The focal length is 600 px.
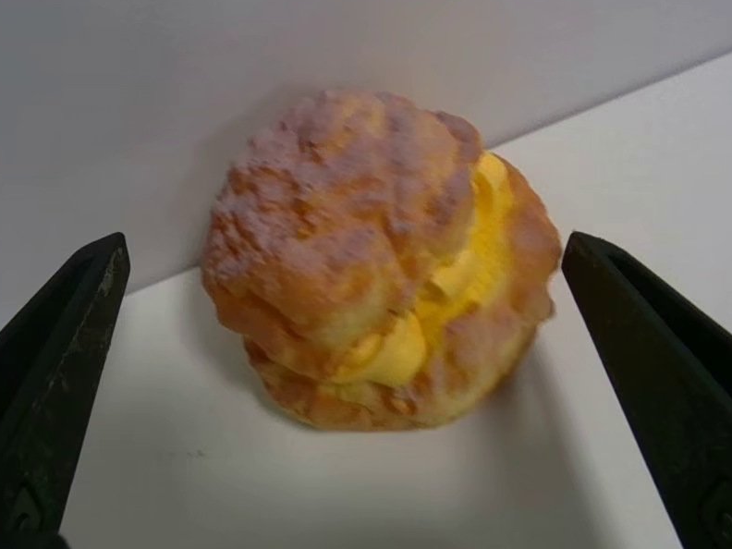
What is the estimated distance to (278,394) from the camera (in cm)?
13.7

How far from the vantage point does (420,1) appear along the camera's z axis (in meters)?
0.134

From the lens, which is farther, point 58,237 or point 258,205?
point 58,237

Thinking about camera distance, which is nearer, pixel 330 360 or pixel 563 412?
pixel 330 360

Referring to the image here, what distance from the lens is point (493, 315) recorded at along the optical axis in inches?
4.87

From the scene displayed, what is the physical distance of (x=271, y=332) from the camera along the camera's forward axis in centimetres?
12.0

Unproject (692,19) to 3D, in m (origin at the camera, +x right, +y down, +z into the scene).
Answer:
(0.094, -0.074, 0.182)

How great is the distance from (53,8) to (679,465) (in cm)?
12.7

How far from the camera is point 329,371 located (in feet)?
0.396

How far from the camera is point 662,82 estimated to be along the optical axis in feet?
0.650

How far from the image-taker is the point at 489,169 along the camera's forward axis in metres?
0.127

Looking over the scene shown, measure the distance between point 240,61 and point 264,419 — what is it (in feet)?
0.287

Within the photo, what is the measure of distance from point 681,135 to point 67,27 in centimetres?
16.9

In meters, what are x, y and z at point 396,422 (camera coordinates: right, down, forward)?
(0.006, 0.032, 0.133)

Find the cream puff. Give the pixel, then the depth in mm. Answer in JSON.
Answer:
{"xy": [379, 261], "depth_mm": 111}

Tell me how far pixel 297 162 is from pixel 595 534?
10.1 cm

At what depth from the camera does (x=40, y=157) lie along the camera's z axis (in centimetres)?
12.4
